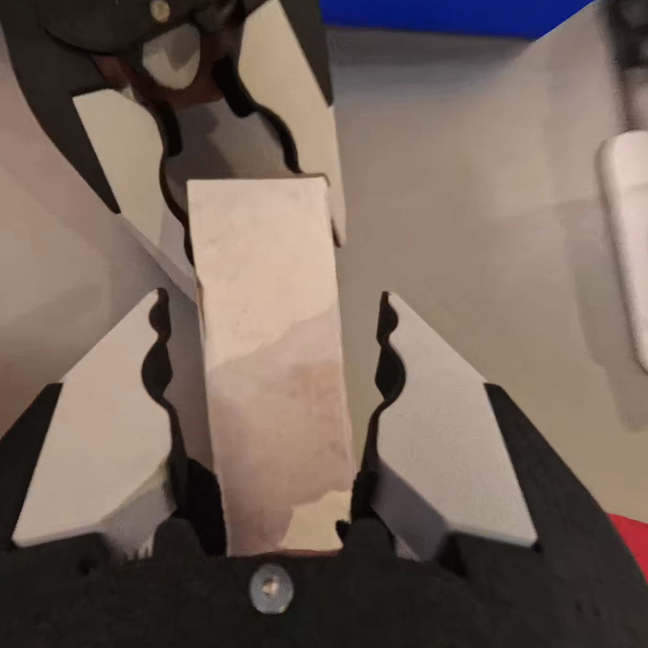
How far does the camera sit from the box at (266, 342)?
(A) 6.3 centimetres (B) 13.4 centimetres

B

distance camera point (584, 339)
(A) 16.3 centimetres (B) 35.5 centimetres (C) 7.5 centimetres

B

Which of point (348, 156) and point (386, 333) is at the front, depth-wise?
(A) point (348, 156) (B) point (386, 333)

B

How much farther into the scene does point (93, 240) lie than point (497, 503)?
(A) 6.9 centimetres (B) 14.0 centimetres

B

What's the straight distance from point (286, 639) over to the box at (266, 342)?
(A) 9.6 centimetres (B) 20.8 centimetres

A

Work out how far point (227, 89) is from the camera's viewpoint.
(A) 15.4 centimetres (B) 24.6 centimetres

A

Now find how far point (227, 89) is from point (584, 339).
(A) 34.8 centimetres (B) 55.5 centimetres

A

